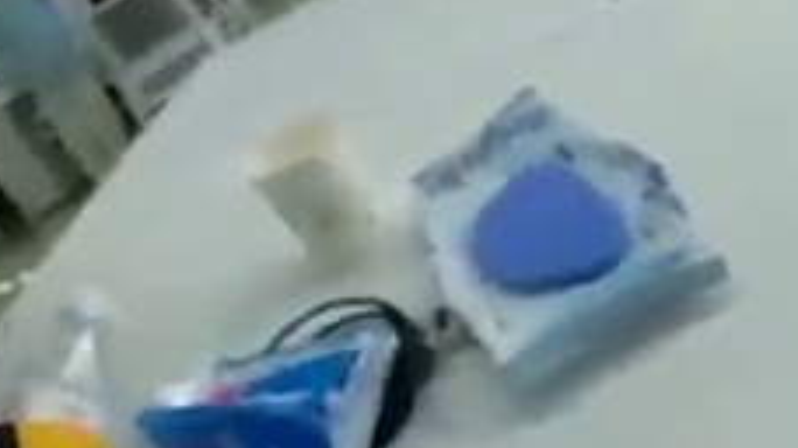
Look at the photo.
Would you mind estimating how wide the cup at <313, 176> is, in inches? Something like 2.3in.
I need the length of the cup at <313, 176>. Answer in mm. It's about 93mm long.
